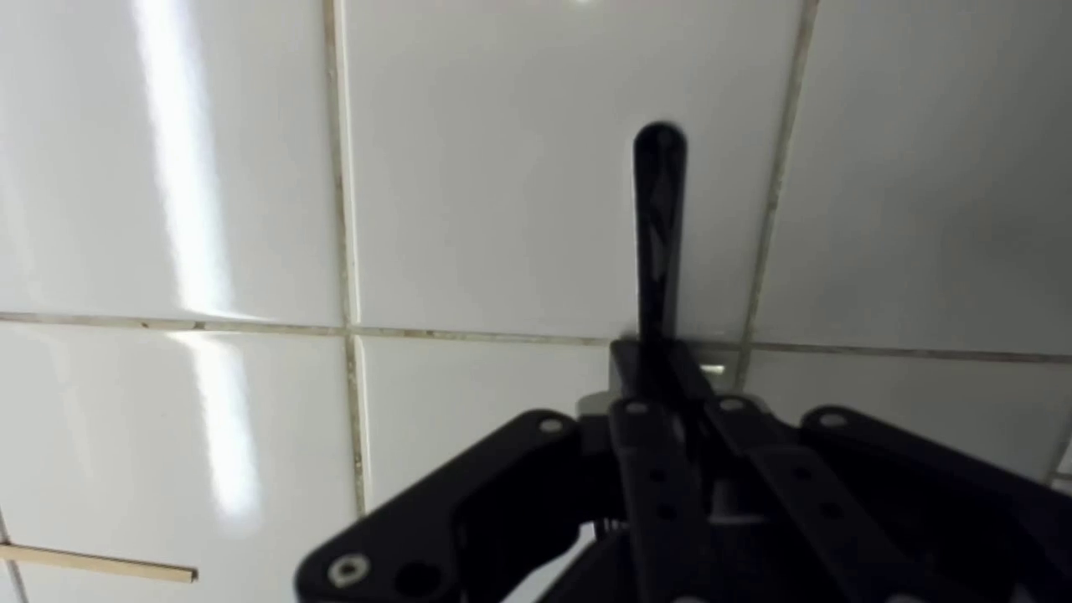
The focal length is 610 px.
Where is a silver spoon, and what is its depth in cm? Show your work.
Position in the image: (659, 218)
Opposite edges: (659, 121), (659, 340)
Span in pixels = 340 - 121 = 219 px
True span ≈ 5.6 cm
Distance = focal length * true span / span in pixels = 610 * 5.6 / 219 = 15.6 cm
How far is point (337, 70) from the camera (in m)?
0.146
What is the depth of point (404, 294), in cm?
16.5
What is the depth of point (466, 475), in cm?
10.5
